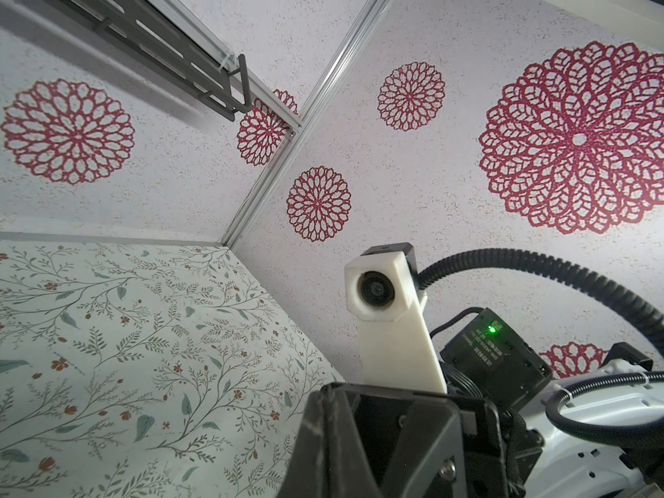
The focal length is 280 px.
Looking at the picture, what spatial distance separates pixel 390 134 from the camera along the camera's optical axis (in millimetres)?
726

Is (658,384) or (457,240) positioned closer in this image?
(658,384)

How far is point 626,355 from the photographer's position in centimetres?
31.8

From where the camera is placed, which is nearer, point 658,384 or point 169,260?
point 658,384

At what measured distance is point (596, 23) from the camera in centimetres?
55.3

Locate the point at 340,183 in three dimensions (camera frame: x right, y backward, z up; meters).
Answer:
(0.021, -0.785, 0.174)

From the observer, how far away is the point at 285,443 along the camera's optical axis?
46.8 cm

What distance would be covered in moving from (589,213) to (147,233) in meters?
0.991

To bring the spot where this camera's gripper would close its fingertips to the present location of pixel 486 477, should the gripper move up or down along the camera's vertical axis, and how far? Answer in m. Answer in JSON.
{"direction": "down", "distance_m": 0.056}

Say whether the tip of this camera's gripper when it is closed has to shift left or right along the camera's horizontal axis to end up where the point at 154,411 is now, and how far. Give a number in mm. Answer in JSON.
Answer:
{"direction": "left", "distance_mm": 237}

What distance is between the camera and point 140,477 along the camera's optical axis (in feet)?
1.025

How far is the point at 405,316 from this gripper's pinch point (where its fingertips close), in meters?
0.078

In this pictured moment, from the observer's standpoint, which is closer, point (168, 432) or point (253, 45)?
point (168, 432)

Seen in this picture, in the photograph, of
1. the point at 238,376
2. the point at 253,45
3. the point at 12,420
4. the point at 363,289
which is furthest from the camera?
the point at 253,45

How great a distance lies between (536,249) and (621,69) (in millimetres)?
364

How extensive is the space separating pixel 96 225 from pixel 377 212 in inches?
24.89

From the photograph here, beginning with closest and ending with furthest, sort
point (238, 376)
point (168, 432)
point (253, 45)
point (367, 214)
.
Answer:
point (168, 432) → point (238, 376) → point (253, 45) → point (367, 214)

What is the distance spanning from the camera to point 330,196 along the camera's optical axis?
0.798 m

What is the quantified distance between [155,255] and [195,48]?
40.0 centimetres

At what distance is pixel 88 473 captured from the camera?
28.8cm

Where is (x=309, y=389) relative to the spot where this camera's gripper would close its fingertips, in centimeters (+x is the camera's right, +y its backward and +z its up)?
(-4.8, -51.5, -23.6)

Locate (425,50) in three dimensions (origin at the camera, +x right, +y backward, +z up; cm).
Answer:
(23.2, -68.7, 46.1)

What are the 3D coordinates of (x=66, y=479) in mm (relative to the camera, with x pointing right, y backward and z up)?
(-263, -274, -215)

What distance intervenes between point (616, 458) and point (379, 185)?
1.976ft

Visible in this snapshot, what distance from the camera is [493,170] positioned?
0.644 metres

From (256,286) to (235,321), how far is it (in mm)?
184

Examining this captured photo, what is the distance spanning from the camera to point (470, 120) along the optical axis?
657mm
